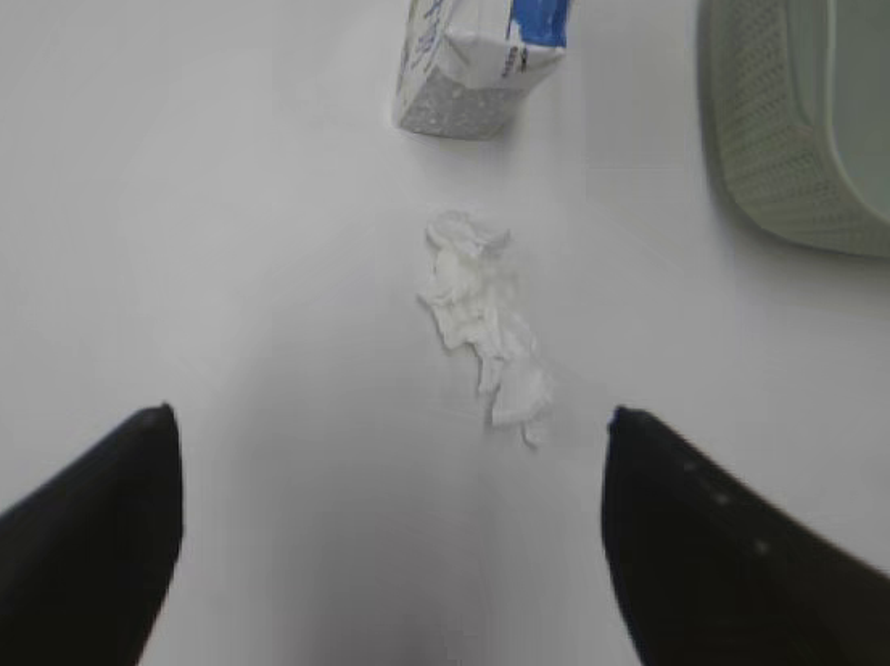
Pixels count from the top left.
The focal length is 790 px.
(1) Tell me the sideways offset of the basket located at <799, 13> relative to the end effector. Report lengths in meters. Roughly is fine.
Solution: right by 0.13 m
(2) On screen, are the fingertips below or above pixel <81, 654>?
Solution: above
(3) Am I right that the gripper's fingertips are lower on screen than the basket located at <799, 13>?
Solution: yes
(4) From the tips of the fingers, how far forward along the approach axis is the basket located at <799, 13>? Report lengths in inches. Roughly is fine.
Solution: about 7 in
